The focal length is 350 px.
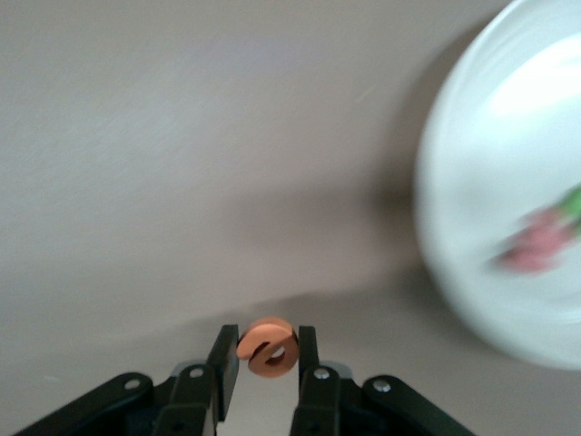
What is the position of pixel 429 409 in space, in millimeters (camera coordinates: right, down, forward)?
(39, 54, 99)

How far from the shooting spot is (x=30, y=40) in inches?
6.96

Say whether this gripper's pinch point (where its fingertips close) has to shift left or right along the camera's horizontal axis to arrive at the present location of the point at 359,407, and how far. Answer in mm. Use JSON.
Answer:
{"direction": "right", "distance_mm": 31}

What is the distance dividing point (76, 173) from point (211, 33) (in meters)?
0.102

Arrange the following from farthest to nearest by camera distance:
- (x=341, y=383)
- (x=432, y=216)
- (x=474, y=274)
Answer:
(x=474, y=274) > (x=432, y=216) > (x=341, y=383)

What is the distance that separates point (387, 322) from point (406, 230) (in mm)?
55

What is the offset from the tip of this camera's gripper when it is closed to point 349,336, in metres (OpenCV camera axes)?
(0.044, 0.008, 0.039)

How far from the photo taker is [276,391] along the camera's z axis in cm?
20.8

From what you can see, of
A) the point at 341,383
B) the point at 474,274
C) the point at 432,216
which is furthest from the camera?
the point at 474,274

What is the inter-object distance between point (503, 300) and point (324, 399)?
13.7cm

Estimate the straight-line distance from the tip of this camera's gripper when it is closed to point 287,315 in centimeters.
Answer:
3.8

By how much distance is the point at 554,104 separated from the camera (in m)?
0.179

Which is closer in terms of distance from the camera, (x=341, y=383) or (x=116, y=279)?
(x=341, y=383)

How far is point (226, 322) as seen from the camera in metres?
0.201

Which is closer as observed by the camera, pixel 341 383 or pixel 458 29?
pixel 341 383

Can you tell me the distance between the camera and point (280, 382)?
207mm

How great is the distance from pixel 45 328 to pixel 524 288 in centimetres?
27.1

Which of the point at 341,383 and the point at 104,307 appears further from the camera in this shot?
the point at 104,307

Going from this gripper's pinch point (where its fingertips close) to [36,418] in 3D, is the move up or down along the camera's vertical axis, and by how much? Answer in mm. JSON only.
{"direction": "down", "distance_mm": 59}

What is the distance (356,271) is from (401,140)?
0.246 ft

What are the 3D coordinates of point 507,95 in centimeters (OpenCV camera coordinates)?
(10.9, -6.3, 17.7)

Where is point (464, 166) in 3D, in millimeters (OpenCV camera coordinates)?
(88, -27, 180)

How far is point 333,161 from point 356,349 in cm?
10.9

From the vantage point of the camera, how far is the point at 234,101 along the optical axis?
182 millimetres

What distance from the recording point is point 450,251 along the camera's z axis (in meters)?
0.175

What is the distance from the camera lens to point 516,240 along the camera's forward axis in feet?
0.621

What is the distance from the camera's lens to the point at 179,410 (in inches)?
3.66
